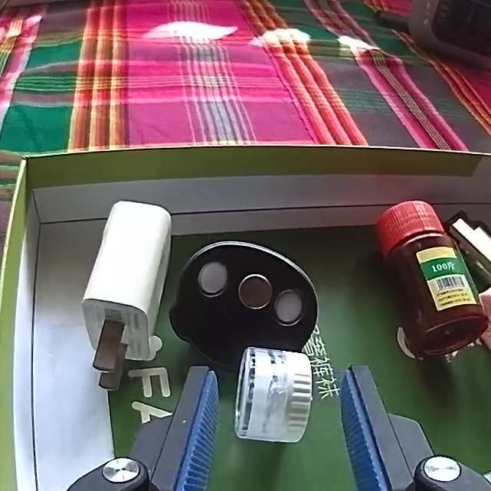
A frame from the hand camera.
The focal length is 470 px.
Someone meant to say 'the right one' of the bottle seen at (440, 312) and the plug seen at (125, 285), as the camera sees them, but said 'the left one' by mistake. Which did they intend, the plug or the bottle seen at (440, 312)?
the bottle
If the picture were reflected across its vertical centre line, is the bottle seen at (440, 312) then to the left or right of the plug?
left
